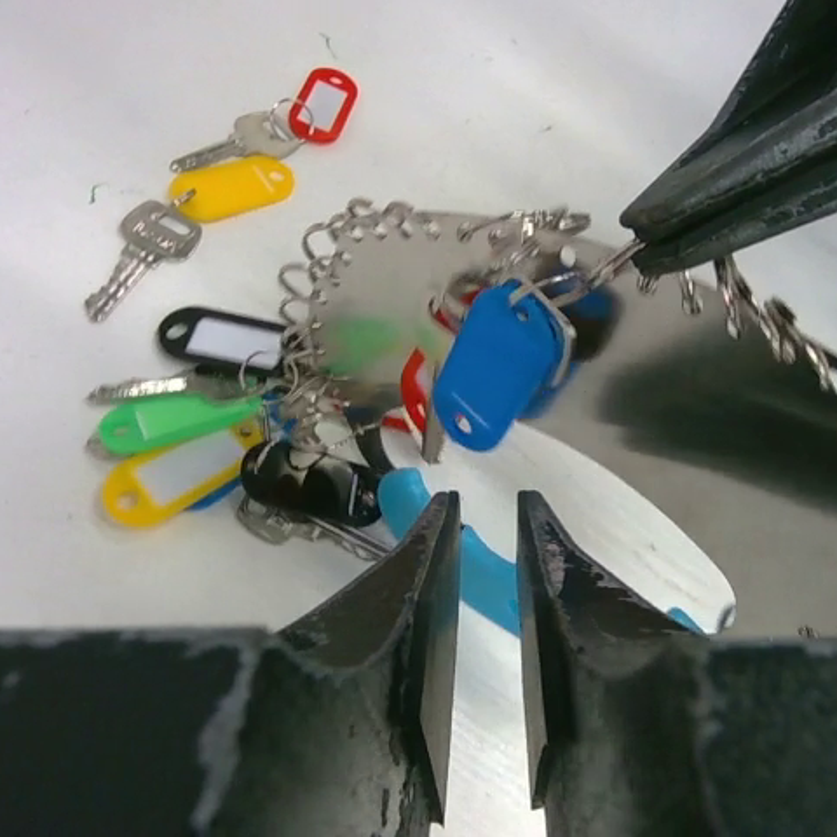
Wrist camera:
Which way along the image's horizontal axis does the red tag at (325, 100) need to go to meet the green tag at (143, 426)? Reply with left or right. -> left
With the red tag at (325, 100) as the fixed target, is the green tag at (143, 426) moved down or up in the image? -> up
Is a 20 inches forward movement of the gripper going to undershoot the red tag at (325, 100) with the fingertips? (yes/no) -> no
